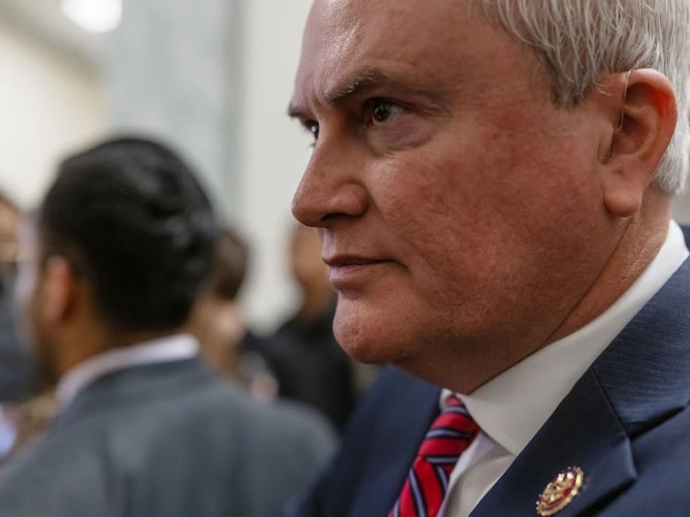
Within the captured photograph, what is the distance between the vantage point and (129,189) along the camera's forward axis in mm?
1714

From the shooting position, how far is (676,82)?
964mm

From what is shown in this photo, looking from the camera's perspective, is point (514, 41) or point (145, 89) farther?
point (145, 89)

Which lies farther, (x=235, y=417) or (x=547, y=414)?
(x=235, y=417)

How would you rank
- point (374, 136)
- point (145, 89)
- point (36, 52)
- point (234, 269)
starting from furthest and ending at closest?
point (36, 52), point (145, 89), point (234, 269), point (374, 136)

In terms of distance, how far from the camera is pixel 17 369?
268cm

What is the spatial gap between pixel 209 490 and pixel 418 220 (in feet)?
3.18

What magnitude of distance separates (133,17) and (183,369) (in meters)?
2.84

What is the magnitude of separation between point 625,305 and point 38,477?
1.06 m

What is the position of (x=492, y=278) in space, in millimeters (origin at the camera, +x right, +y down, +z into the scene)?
(150, 21, 908)

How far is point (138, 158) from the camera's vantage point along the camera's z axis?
175 centimetres

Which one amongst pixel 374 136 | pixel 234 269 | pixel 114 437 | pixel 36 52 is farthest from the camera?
pixel 36 52

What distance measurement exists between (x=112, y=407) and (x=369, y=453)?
0.66 m

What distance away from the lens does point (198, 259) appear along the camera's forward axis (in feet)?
6.03

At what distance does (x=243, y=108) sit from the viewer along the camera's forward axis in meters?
4.30

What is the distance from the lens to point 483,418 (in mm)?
984

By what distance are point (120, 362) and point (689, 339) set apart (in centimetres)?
114

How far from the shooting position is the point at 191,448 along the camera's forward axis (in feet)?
5.55

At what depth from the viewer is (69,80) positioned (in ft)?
27.6

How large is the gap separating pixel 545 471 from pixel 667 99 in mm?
395

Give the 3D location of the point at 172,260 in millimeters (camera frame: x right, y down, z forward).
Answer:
(-342, 4, 1771)

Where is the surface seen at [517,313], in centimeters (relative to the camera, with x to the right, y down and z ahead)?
(18, 6, 92)

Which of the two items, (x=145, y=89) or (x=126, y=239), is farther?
(x=145, y=89)
